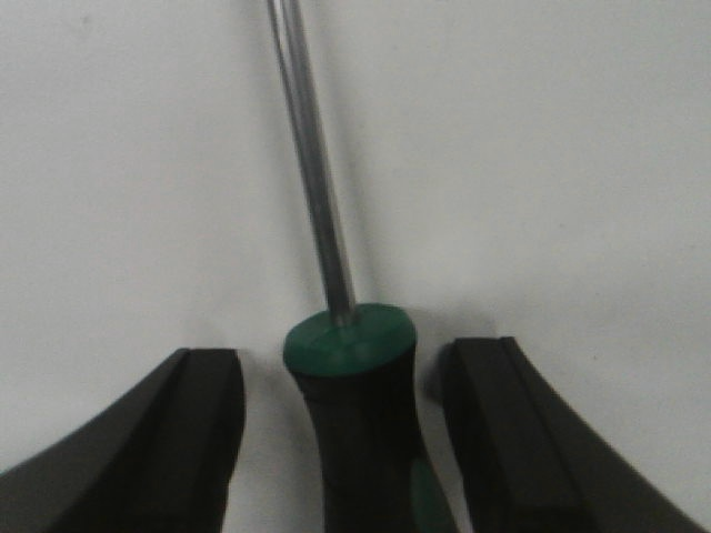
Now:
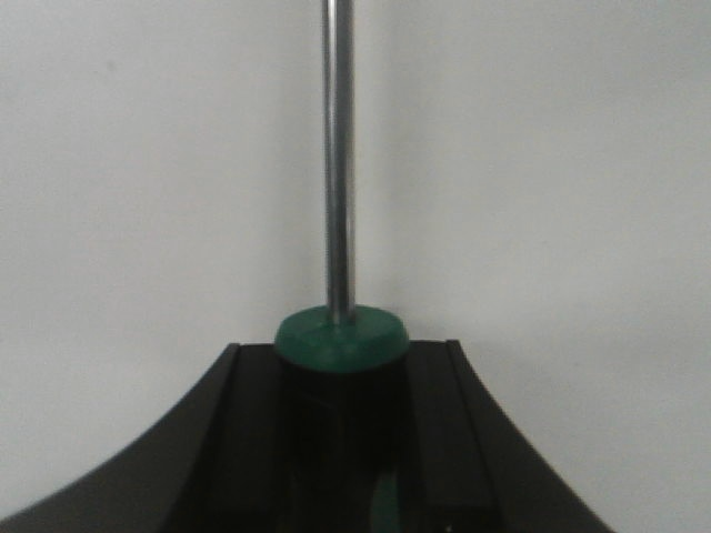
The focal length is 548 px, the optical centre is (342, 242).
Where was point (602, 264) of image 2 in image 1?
[636, 245]
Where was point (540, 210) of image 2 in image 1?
[570, 181]
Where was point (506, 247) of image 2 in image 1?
[528, 222]
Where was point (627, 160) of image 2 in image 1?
[672, 126]
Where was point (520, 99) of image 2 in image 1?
[555, 50]
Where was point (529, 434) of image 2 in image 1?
hidden
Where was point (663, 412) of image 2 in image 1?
[692, 409]
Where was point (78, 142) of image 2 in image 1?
[35, 87]
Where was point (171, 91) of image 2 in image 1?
[145, 29]
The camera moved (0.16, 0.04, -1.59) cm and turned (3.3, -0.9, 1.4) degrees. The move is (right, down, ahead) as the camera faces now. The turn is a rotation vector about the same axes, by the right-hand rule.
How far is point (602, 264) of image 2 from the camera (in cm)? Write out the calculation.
In image 1: (636, 245)
Lens distortion: small
Without the rotation = (636, 245) rotated by (-3.3, 0.9, -1.4) degrees = (648, 269)
Parallax in x = 648 - 602 = 46 px
Pixels from centre = 648 - 342 = 306 px
Depth = (focal length × move right - pixels from centre × move ahead) / parallax = (548 × 0.16 - 306 × (-1.59)) / 46 = (87.68 - (-486.54)) / 46 = 574.22 / 46 = 12.5 cm
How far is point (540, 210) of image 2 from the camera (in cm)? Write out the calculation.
In image 1: (570, 181)
Lens distortion: small
Without the rotation = (570, 181) rotated by (-3.3, 0.9, -1.4) degrees = (578, 207)
Parallax in x = 578 - 540 = 38 px
Pixels from centre = 578 - 342 = 236 px
Depth = (focal length × move right - pixels from centre × move ahead) / parallax = (548 × 0.16 - 236 × (-1.59)) / 38 = (87.68 - (-375.24)) / 38 = 462.92 / 38 = 12.2 cm
